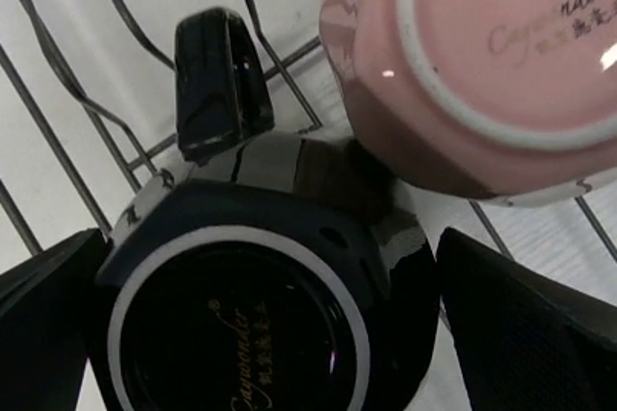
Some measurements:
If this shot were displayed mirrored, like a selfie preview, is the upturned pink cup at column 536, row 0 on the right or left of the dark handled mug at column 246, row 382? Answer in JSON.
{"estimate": "left"}

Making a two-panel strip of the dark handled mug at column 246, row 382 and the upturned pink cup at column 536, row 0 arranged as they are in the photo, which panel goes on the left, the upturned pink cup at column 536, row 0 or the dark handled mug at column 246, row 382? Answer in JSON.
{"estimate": "the dark handled mug"}

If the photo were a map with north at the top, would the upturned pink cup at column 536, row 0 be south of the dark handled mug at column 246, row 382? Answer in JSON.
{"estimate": "no"}

